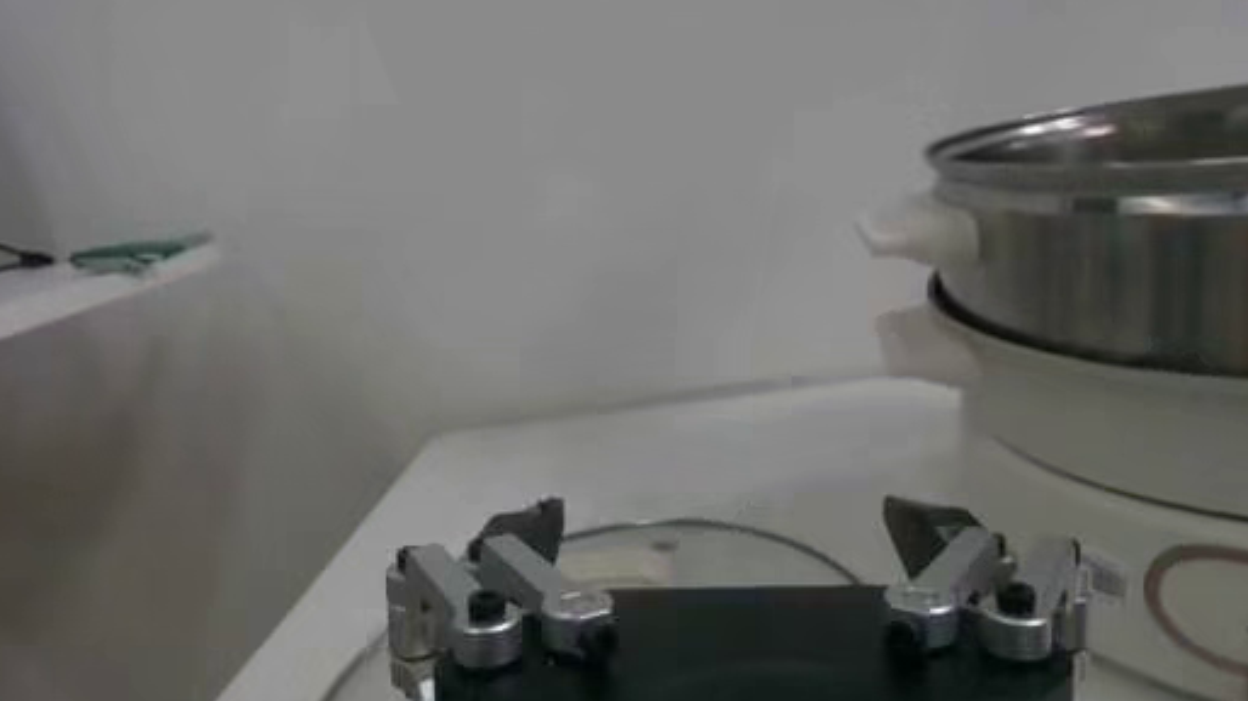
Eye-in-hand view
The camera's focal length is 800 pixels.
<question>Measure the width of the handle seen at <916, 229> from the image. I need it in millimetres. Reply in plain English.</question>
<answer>To grasp the handle seen at <916, 229>, the gripper must open about 52 mm.</answer>
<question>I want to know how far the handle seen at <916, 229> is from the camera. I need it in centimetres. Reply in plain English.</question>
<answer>The camera is separated from the handle seen at <916, 229> by 35.2 cm.</answer>
